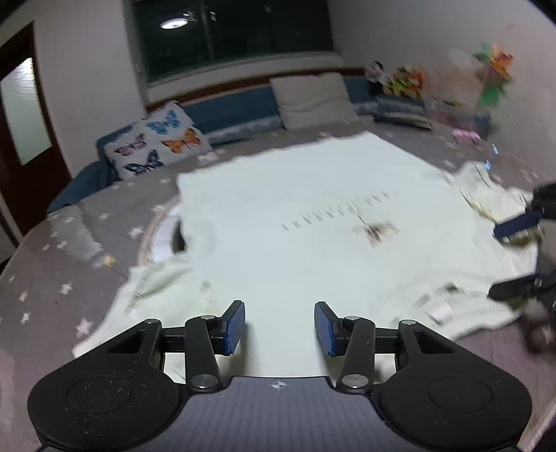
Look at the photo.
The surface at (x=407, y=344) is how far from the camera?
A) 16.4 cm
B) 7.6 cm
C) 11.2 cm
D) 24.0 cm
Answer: B)
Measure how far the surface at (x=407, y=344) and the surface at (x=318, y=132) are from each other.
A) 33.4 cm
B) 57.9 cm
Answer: B)
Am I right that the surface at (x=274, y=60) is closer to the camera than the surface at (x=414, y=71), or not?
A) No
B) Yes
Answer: A)
